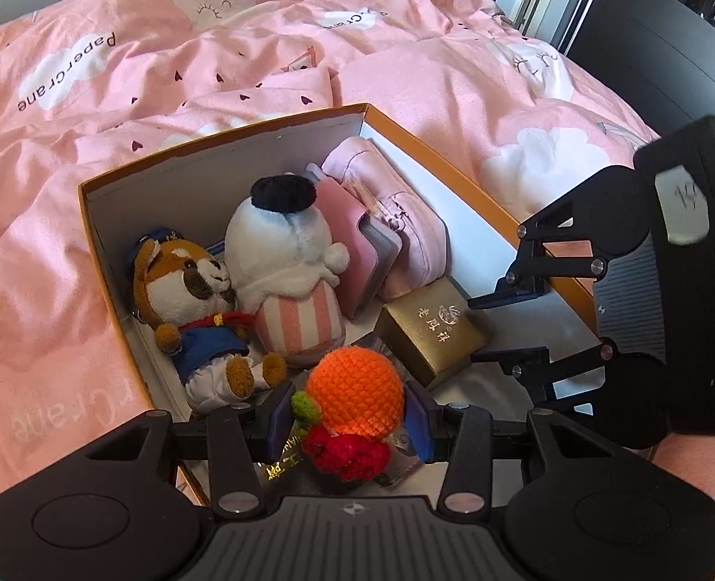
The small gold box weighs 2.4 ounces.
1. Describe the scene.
An open box with a brown rim sits on pink printed bedding, holding plush toys, pink items and a small gold box. A black gripper in the foreground is at an orange and red knitted item, and another black gripper reaches in from the right.
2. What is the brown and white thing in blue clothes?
A plush animal toy
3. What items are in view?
Plush toys, gold box, pink pouches, knitted item, open box, pink bedding, black grippers
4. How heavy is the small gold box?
The small gold box weighs 2.4 ounces.
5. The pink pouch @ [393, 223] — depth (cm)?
24.0 cm.
